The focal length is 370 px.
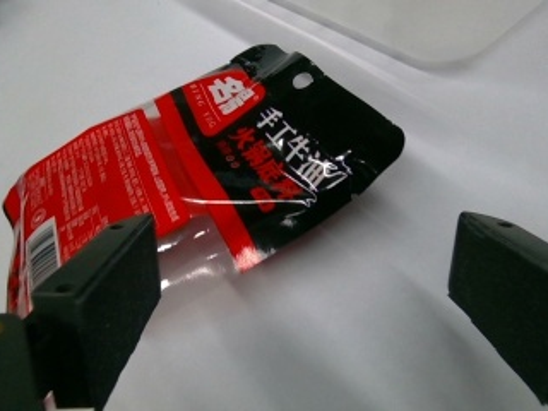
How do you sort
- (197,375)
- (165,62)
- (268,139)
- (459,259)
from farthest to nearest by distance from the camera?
(165,62) > (268,139) > (197,375) > (459,259)

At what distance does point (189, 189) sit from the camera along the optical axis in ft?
0.45

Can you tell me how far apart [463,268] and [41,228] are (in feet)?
0.48

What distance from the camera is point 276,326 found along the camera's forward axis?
0.403ft

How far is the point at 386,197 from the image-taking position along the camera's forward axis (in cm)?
13.9

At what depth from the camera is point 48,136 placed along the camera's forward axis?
212 mm

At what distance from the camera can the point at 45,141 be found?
21.0 cm

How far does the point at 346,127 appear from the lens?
135 mm

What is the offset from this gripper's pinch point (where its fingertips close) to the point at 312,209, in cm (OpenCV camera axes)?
(0.5, -0.5, 1.4)

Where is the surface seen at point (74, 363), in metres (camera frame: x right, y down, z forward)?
(-0.033, 0.026, 0.061)

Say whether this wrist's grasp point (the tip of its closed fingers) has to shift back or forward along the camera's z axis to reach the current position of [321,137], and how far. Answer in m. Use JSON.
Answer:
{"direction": "forward", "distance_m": 0.024}

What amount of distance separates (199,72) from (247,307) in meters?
0.14

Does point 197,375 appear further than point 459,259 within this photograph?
Yes

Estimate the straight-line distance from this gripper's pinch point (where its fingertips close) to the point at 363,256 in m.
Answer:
0.03

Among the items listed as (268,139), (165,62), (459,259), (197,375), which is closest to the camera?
(459,259)

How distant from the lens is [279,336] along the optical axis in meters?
0.12

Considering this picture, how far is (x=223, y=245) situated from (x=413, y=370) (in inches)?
2.80

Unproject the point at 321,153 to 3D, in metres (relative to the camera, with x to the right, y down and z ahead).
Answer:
(0.017, -0.019, 0.133)

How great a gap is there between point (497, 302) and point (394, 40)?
0.14m

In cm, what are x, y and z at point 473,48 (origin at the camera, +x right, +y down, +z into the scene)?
(8.9, -7.0, 16.6)

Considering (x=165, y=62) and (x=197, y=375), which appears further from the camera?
(x=165, y=62)

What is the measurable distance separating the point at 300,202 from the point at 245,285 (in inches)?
1.40

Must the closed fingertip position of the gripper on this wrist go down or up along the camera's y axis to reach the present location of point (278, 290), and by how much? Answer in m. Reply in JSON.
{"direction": "down", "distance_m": 0.023}

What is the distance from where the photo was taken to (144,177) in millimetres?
142

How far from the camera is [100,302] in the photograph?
0.07 m
